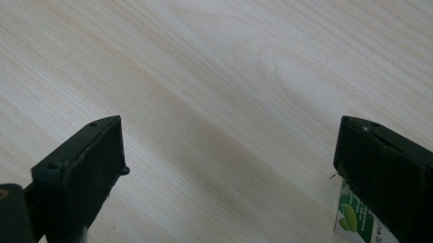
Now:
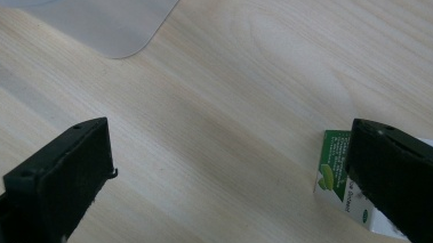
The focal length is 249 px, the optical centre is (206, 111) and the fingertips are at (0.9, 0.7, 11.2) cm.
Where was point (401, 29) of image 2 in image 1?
[415, 76]
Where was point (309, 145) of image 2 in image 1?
[328, 183]
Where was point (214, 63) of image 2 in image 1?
[239, 99]
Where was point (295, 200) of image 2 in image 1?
[315, 238]
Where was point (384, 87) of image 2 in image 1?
[400, 130]
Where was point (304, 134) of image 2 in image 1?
[324, 172]
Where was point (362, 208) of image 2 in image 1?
out of view
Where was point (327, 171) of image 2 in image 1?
[349, 212]
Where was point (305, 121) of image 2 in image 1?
[326, 160]
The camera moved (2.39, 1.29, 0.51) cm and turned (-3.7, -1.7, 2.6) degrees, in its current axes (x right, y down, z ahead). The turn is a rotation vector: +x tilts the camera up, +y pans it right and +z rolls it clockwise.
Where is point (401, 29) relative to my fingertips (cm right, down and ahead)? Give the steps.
Same point in image 1: (415, 76)
Lens distortion: small
With the camera's turn undone = (415, 76) rotated by (3.7, 1.7, -2.6) degrees = (428, 48)
Disparity in x = 428 - 401 = 27 px
Pixels from centre = 428 - 206 = 222 px
Depth = (focal length * move right - pixels from centre * move ahead) / disparity = (249 * 2.39 - 222 * 0.51) / 27 = (595.11 - 113.22) / 27 = 481.89 / 27 = 17.8 cm
Right of the camera ~ 14.1 cm
Down from the camera ~ -6.0 cm
From the fingertips = (right, down, depth) - fingertips = (14.1, -6.0, 17.8) - (0.9, 0.7, 11.2) = (13.2, -6.7, 6.6) cm
Between the fingers? no
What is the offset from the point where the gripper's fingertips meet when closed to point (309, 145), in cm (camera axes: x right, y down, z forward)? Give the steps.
Same point in image 1: (328, 183)
Lens distortion: small
With the camera's turn undone = (328, 183) rotated by (3.7, 1.7, -2.6) degrees = (338, 161)
Disparity in x = 338 - 309 = 29 px
Pixels from centre = 338 - 206 = 132 px
Depth = (focal length * move right - pixels from centre * move ahead) / disparity = (249 * 2.39 - 132 * 0.51) / 29 = (595.11 - 67.32) / 29 = 527.79 / 29 = 18.2 cm
Right of the camera = (x - centre x) * depth / focal length = (309 - 206) * 18.2 / 249 = 7.5 cm
Down from the camera = (y - centre y) * depth / focal length = (145 - 111) * 18.2 / 249 = 2.5 cm
From the fingertips = (right, down, depth) - fingertips = (7.5, 2.5, 18.2) - (0.9, 0.7, 11.2) = (6.6, 1.8, 7.0) cm
Between the fingers? no
